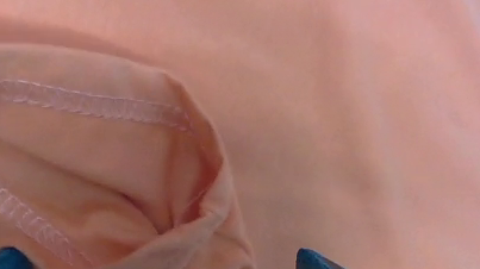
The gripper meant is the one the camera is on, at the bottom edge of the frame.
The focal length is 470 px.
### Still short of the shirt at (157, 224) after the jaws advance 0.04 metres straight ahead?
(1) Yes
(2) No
2

